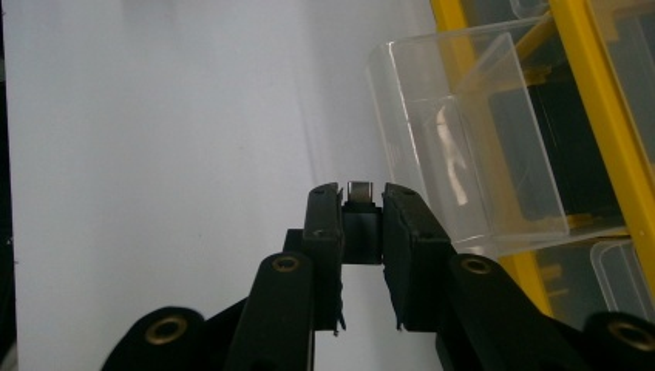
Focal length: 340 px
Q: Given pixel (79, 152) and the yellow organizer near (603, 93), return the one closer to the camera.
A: the yellow organizer near (603, 93)
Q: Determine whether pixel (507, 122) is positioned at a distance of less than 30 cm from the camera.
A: yes
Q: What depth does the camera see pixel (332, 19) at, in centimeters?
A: 28.6 cm
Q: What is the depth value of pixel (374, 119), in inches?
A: 10.7 in
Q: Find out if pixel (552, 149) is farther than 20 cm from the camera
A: yes
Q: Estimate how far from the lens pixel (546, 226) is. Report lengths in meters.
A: 0.179 m
